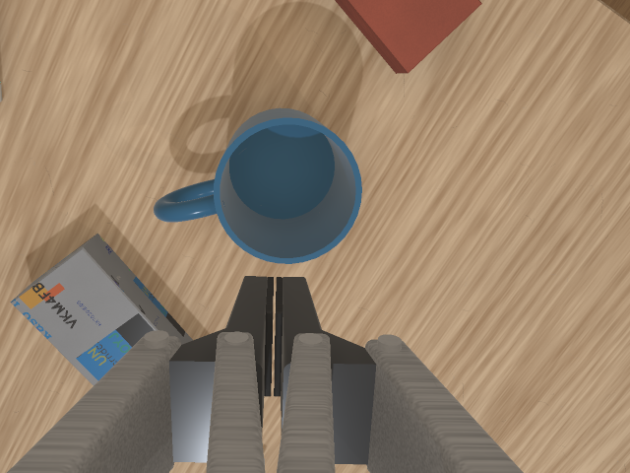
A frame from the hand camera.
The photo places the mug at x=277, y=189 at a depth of 0.316 m.
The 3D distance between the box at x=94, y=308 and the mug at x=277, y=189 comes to 0.131 m.
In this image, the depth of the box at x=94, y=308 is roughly 0.299 m.
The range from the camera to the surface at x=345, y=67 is 0.303 m.
